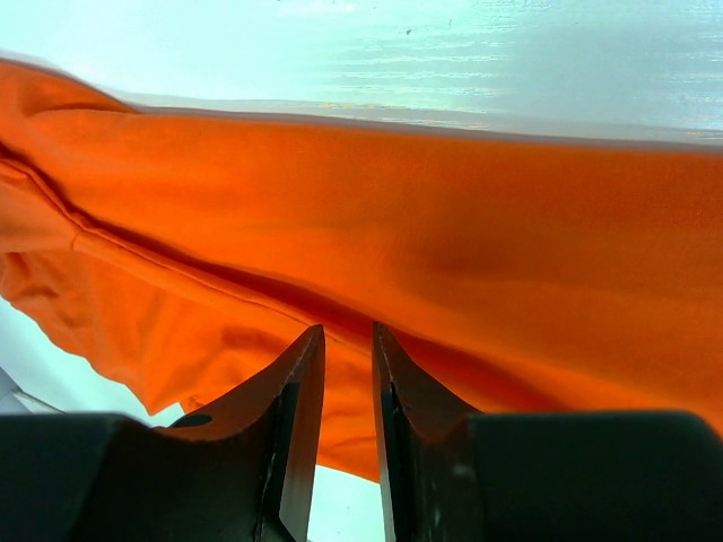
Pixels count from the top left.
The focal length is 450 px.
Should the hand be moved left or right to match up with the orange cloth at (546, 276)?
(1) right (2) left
(1) right
